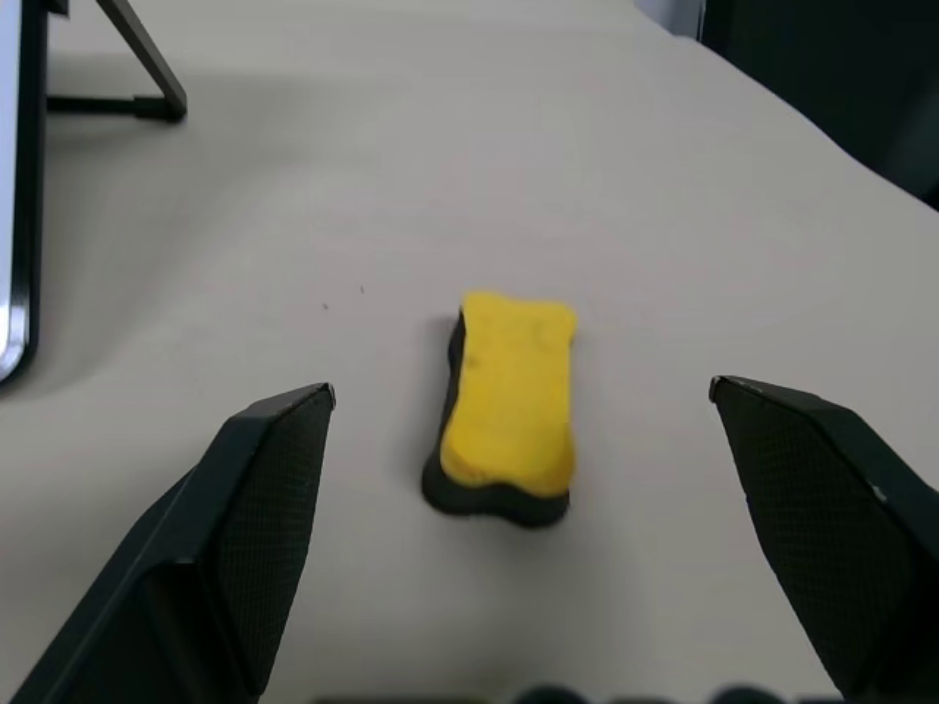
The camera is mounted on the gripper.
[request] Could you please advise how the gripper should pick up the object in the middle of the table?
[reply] Close the fingers gently on its two long sides, near the middle, and lift it straight up.
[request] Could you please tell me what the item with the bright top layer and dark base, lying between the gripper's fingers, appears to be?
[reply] A whiteboard eraser or sponge
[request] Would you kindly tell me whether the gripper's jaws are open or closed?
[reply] Open
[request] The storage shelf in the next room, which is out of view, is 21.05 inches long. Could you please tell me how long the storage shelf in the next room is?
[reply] The storage shelf in the next room is 21.05 inches long.
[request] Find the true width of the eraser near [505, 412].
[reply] 3.2 cm
